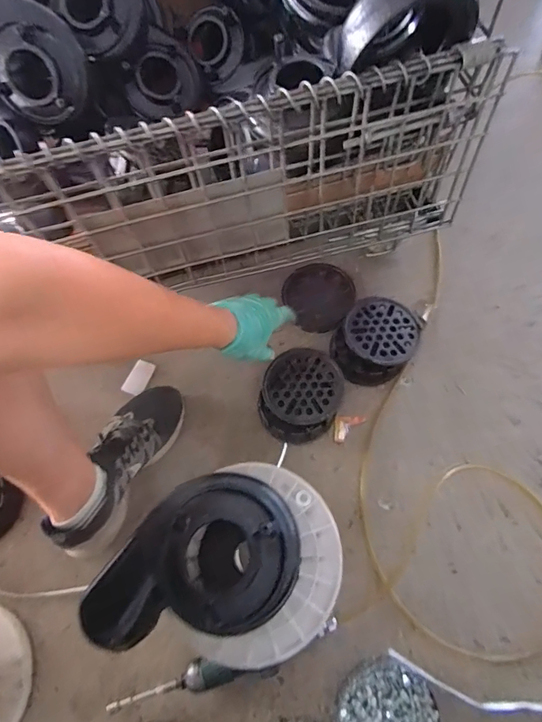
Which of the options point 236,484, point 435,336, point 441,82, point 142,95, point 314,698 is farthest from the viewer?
point 435,336

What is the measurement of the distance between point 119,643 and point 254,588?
14.0 centimetres

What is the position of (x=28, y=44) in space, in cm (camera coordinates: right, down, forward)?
(-33.5, -43.9, 58.4)

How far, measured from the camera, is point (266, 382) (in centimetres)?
70.2

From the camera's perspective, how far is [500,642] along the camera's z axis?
22.00 inches

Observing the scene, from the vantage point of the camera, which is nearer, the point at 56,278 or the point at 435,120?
the point at 56,278

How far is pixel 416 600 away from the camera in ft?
1.901

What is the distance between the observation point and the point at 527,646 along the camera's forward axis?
0.555 m

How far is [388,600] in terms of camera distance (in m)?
0.567

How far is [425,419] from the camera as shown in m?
0.691

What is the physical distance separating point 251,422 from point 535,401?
47.7cm

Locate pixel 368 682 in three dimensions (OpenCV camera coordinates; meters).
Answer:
(0.130, 0.432, 0.542)

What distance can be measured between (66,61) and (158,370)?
1.646 feet

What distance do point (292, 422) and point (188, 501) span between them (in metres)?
0.276

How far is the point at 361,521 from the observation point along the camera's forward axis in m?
0.639

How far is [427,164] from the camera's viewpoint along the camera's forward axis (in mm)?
580

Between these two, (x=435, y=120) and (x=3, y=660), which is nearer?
(x=435, y=120)

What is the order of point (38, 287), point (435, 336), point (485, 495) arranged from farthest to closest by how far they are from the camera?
point (435, 336) → point (485, 495) → point (38, 287)

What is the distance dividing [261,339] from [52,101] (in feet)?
1.598

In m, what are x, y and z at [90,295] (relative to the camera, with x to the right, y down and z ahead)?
(-0.136, -0.049, 0.314)

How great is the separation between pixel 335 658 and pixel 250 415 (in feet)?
1.234

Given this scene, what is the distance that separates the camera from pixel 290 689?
55.5 centimetres

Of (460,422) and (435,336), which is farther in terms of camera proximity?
(435,336)
